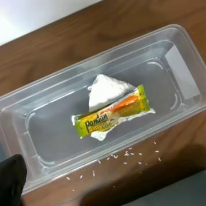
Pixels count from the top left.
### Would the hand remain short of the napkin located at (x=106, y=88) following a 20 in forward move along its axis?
No.

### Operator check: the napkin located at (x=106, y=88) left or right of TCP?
left

